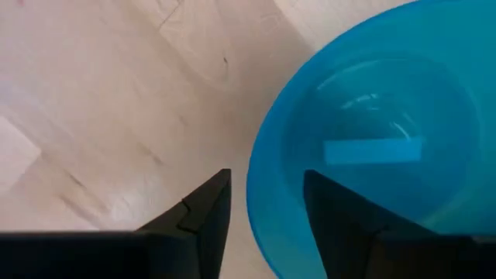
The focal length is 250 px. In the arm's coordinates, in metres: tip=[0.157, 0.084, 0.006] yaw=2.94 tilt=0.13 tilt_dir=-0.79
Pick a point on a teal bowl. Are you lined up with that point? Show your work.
Teal bowl: pixel (349, 118)
Going straight down, the gripper lands at: (271, 167)
Gap right in the image ≈ 0.036 m
Gap up in the image ≈ 0.024 m
Image right, in the arm's axes = (cos(yaw), sin(yaw)) = (cos(2.94), sin(2.94)) = (-0.980, 0.200)
Image up, in the arm's axes = (-sin(yaw), cos(yaw)) = (-0.200, -0.980)
Move = gap right × image right + gap up × image up = 0.036 × (-0.980, 0.200) + 0.024 × (-0.200, -0.980) = (-0.040, -0.016) m
Goal = tip + move = (0.157, 0.084) + (-0.040, -0.016) = (0.117, 0.068) m
Distance to move = √((-0.040)² + (-0.016)²) = 0.043 m
Lined up (within 0.02 m)? 0.043 ≥ 0.02, so no
